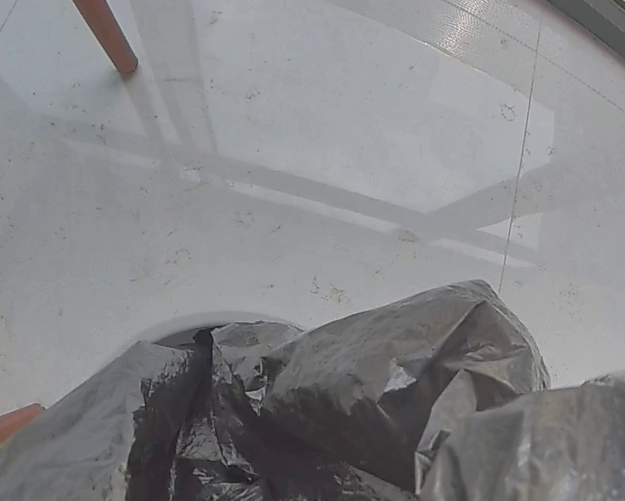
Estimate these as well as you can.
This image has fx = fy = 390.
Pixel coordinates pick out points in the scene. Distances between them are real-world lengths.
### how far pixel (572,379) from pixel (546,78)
0.572m.

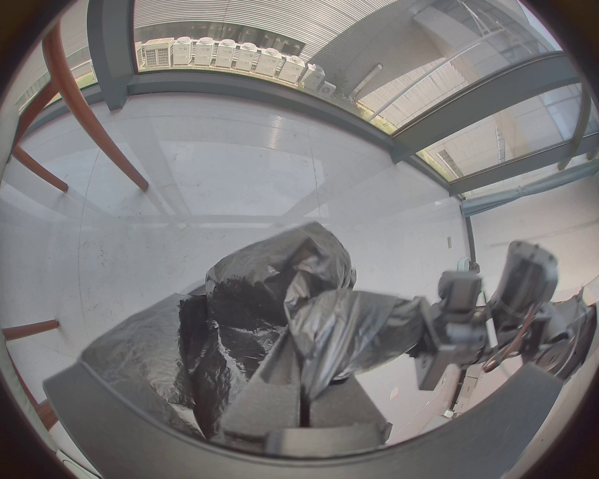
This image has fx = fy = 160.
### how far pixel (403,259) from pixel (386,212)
0.291m.

